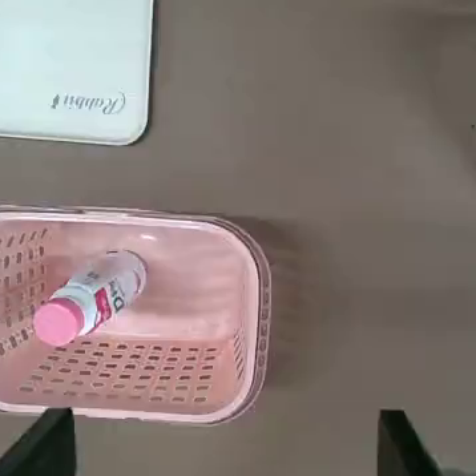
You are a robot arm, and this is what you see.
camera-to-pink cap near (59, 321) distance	43.6 centimeters
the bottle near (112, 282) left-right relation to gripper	left
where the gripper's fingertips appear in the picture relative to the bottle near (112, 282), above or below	below
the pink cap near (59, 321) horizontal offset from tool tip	left by 16.5 centimeters
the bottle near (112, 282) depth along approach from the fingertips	36.1 centimeters
